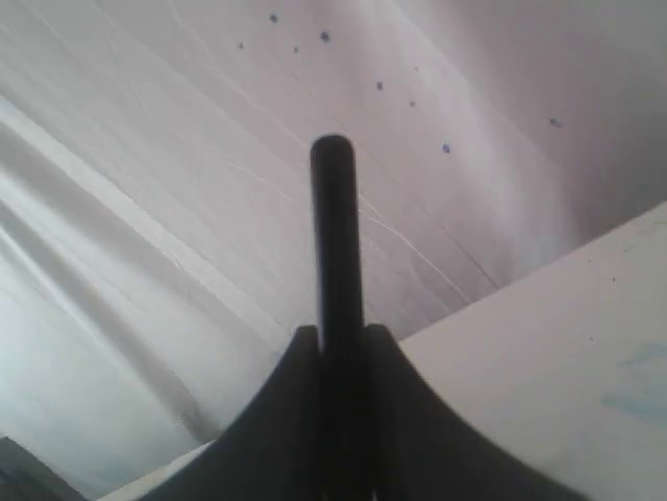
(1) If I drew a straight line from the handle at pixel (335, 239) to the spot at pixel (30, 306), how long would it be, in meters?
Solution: Approx. 1.315 meters.
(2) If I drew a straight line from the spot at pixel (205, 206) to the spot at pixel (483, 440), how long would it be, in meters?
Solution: Approx. 0.783 meters.
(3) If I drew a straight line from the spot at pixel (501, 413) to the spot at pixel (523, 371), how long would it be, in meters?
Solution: Approx. 0.044 meters.
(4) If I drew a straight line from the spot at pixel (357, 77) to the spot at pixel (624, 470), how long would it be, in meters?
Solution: Approx. 0.465 meters.
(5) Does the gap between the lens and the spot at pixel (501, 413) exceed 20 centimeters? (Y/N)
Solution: Y.
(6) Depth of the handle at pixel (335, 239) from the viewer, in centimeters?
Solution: Approx. 10.3 centimeters.
